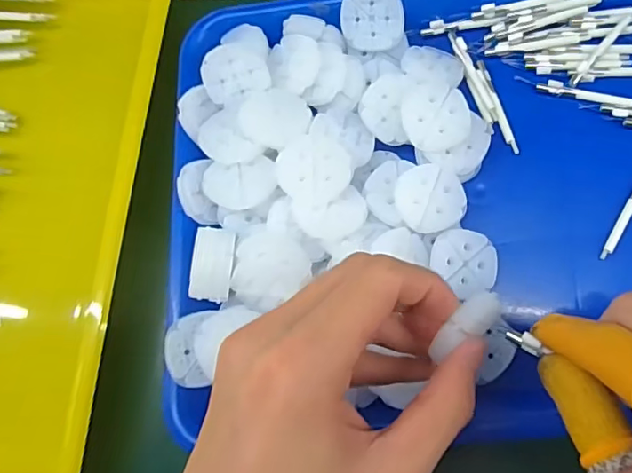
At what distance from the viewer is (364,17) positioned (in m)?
0.291

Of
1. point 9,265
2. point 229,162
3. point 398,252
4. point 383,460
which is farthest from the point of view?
point 9,265

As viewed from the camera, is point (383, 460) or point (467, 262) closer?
point (383, 460)

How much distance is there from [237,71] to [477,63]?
134 millimetres

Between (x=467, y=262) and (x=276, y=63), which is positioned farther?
(x=276, y=63)

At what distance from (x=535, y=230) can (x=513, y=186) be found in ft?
0.088

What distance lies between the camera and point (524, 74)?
28.2 centimetres

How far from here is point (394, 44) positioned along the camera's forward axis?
294 millimetres

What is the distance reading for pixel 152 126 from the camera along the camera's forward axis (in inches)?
13.57

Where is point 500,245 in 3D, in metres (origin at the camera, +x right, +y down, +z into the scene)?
(0.098, 0.005, 0.272)

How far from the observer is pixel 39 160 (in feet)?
1.204

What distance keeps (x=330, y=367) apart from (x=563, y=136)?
7.47 inches

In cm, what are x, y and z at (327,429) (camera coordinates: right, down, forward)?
(0.5, 5.8, 16.9)

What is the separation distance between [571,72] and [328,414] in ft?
0.738

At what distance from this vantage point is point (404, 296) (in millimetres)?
184

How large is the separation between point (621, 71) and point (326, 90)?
16.7cm

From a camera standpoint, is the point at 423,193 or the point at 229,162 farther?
the point at 229,162

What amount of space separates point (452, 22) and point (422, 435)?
22.7 centimetres

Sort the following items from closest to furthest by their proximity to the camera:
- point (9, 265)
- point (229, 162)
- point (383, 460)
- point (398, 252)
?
point (383, 460), point (398, 252), point (229, 162), point (9, 265)

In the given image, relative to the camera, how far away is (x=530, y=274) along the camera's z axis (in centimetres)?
26.5

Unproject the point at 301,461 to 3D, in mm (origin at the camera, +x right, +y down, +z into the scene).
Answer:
(-3, 66, 167)

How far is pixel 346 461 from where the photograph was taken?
17.4 cm

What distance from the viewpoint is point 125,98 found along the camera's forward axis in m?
0.326
